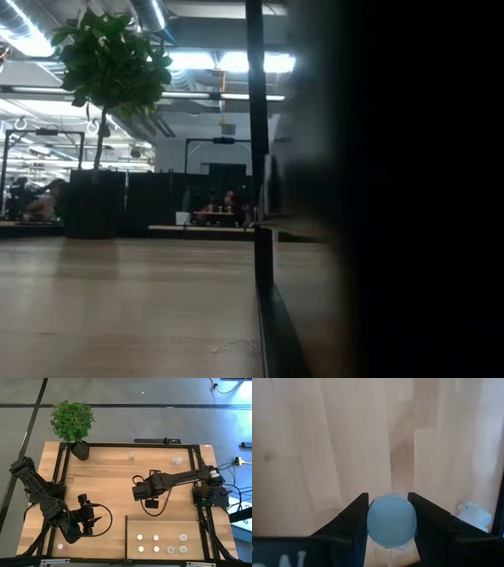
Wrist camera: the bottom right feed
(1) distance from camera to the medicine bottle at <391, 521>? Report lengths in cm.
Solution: 8.8 centimetres
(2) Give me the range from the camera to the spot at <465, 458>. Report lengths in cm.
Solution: 36.5 centimetres
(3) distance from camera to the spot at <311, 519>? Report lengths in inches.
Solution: 11.1 inches
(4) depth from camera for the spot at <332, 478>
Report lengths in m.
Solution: 0.272 metres
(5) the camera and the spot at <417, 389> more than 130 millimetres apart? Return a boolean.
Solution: true
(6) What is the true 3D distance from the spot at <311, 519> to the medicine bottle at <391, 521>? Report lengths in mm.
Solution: 233 millimetres
